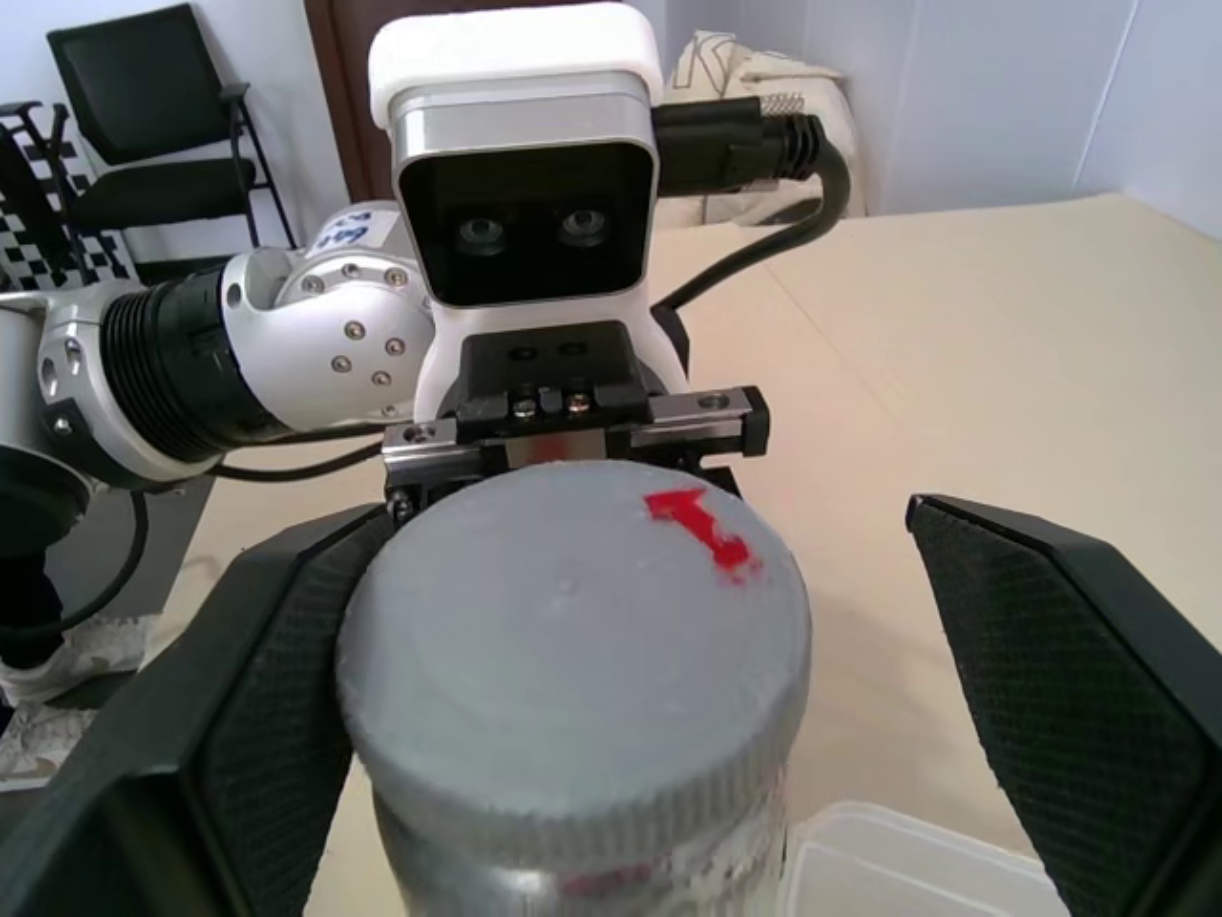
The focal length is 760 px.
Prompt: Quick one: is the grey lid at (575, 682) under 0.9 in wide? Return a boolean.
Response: false

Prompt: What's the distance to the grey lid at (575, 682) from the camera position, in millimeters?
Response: 68 mm

